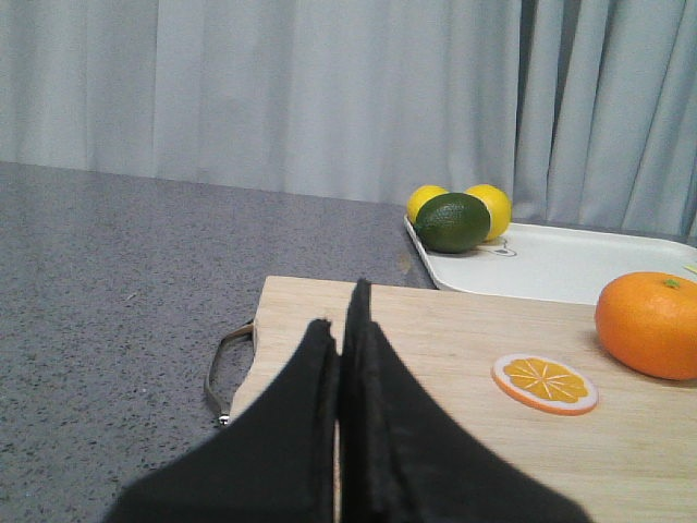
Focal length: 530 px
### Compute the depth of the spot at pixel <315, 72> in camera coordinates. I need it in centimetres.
72.3cm.

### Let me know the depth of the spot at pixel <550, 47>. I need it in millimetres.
Around 723mm.

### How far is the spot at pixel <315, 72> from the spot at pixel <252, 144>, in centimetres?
13.2cm or so.

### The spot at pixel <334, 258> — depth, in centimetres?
About 52.3cm.

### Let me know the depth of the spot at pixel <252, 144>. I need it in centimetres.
Estimated at 75.0cm.

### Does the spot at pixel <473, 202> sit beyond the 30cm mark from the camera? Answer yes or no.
yes

